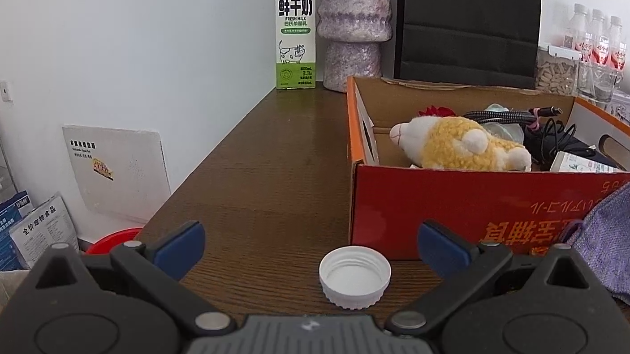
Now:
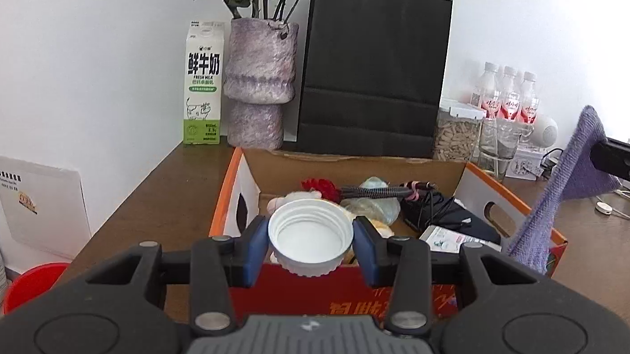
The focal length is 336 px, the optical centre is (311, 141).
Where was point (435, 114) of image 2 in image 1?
[534, 53]
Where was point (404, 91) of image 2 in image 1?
[503, 27]
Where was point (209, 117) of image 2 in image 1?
[303, 59]
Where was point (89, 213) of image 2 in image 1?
[169, 173]
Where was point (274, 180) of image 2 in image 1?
[388, 112]
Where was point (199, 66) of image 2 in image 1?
[291, 7]
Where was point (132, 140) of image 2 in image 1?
[217, 94]
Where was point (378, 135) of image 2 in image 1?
[481, 74]
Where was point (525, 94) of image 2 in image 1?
[614, 38]
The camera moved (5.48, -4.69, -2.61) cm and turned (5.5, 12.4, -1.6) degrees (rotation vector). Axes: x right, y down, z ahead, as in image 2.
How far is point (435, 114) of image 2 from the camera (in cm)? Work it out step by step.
Same point in image 1: (534, 53)
Lens distortion: too large to triangulate
Estimated depth: about 60.5 cm
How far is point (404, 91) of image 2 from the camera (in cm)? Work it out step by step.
Same point in image 1: (503, 27)
Lens distortion: too large to triangulate
Estimated depth: about 59.9 cm
